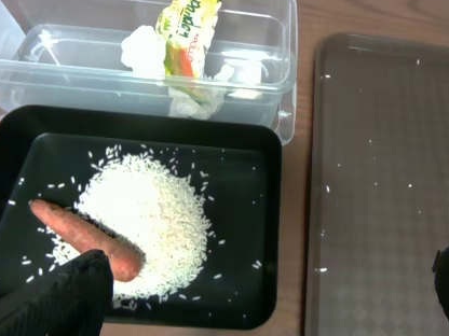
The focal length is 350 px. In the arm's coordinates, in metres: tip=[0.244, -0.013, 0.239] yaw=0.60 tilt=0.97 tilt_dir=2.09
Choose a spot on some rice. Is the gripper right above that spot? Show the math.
Rice: pixel (162, 223)
Spot straight below the gripper: (234, 314)
Offset right in the image ≈ -0.075 m
Offset up in the image ≈ 0.078 m
Image right, in the arm's axes = (cos(yaw), sin(yaw)) = (cos(0.60), sin(0.60)) = (0.825, 0.565)
Image up, in the arm's axes = (-sin(yaw), cos(yaw)) = (-0.565, 0.825)
Move = offset right * image right + offset up * image up = -0.075 * (0.825, 0.565) + 0.078 * (-0.565, 0.825) = (-0.106, 0.022) m
New position = tip + move = (0.244, -0.013) + (-0.106, 0.022) = (0.138, 0.009) m
Distance to move = sqrt((-0.106)^2 + 0.022^2) = 0.108 m
Lined up (within 0.02 m)? 0.108 >= 0.02, so no
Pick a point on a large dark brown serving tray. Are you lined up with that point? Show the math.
Large dark brown serving tray: pixel (439, 175)
Spot straight below the gripper: (234, 314)
Offset right in the image ≈ 0.225 m
Offset up in the image ≈ 0.147 m
Image right, in the arm's axes = (cos(yaw), sin(yaw)) = (cos(0.60), sin(0.60)) = (0.825, 0.565)
Image up, in the arm's axes = (-sin(yaw), cos(yaw)) = (-0.565, 0.825)
Move = offset right * image right + offset up * image up = 0.225 * (0.825, 0.565) + 0.147 * (-0.565, 0.825) = (0.103, 0.248) m
New position = tip + move = (0.244, -0.013) + (0.103, 0.248) = (0.347, 0.235) m
Distance to move = sqrt(0.103^2 + 0.248^2) = 0.269 m
Lined up (within 0.02 m)? 0.269 >= 0.02, so no
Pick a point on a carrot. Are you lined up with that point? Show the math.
Carrot: pixel (76, 229)
Spot straight below the gripper: (234, 314)
Offset right in the image ≈ -0.146 m
Offset up in the image ≈ 0.063 m
Image right, in the arm's axes = (cos(yaw), sin(yaw)) = (cos(0.60), sin(0.60)) = (0.825, 0.565)
Image up, in the arm's axes = (-sin(yaw), cos(yaw)) = (-0.565, 0.825)
Move = offset right * image right + offset up * image up = -0.146 * (0.825, 0.565) + 0.063 * (-0.565, 0.825) = (-0.156, -0.031) m
New position = tip + move = (0.244, -0.013) + (-0.156, -0.031) = (0.088, -0.044) m
Distance to move = sqrt((-0.156)^2 + (-0.031)^2) = 0.159 m
Lined up (within 0.02 m)? 0.159 >= 0.02, so no
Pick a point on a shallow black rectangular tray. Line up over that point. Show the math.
Shallow black rectangular tray: pixel (46, 137)
Spot straight below the gripper: (234, 314)
Offset right in the image ≈ -0.210 m
Offset up in the image ≈ 0.166 m
Image right, in the arm's axes = (cos(yaw), sin(yaw)) = (cos(0.60), sin(0.60)) = (0.825, 0.565)
Image up, in the arm's axes = (-sin(yaw), cos(yaw)) = (-0.565, 0.825)
Move = offset right * image right + offset up * image up = -0.210 * (0.825, 0.565) + 0.166 * (-0.565, 0.825) = (-0.267, 0.018) m
New position = tip + move = (0.244, -0.013) + (-0.267, 0.018) = (-0.023, 0.005) m
Distance to move = sqrt((-0.267)^2 + 0.018^2) = 0.268 m
Lined up already (within 0.02 m)? 0.268 >= 0.02, so no
